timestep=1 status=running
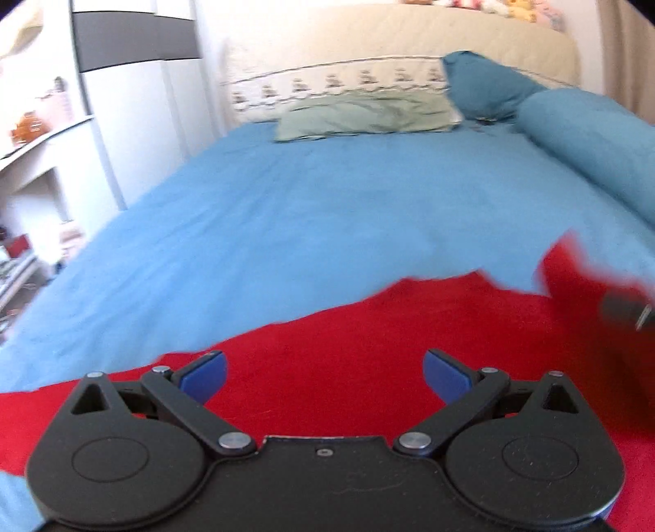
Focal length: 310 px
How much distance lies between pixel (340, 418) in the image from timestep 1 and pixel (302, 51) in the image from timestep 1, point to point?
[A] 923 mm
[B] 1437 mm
B
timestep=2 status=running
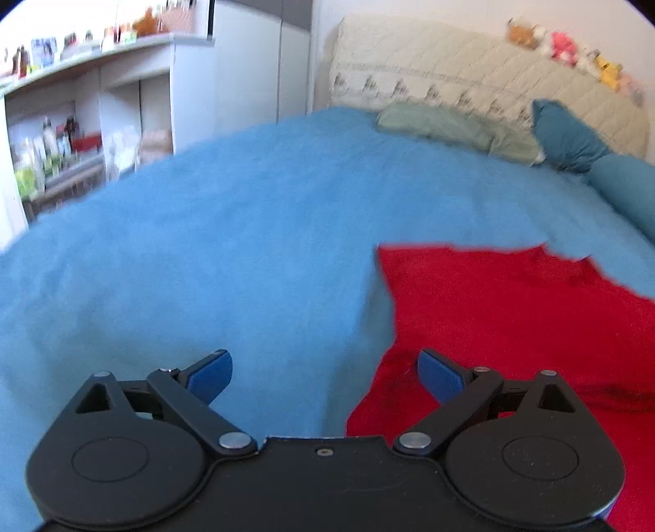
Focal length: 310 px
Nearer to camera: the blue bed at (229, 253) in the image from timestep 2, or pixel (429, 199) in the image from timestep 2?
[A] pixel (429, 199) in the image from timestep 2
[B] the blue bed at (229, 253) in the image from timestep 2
B
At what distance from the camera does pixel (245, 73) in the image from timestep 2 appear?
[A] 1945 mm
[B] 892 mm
B
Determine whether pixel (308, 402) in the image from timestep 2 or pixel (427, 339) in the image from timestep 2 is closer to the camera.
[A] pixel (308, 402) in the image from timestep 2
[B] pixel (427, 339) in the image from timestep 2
A
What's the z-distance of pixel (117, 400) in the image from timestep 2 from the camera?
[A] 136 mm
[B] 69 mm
B
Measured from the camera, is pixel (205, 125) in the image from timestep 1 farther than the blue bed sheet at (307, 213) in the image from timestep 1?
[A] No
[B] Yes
B
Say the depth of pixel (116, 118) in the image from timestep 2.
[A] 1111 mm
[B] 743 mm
B
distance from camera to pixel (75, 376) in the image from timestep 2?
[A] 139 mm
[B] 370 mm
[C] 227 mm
A
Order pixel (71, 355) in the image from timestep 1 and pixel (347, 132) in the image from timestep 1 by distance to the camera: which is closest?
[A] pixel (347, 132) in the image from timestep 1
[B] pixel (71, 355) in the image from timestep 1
B
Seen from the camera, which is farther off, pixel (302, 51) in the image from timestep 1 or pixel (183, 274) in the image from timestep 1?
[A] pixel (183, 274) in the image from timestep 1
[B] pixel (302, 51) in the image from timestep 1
B
